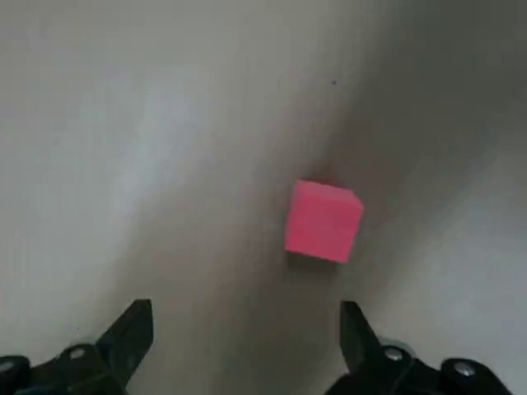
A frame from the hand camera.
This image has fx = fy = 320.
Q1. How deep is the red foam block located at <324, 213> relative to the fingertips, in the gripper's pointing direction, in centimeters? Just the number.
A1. 13.8

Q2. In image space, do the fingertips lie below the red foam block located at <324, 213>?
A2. yes

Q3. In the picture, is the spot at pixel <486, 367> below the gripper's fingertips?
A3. yes

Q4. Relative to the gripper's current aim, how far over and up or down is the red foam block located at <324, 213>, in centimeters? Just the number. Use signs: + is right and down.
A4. 6.0, -2.3

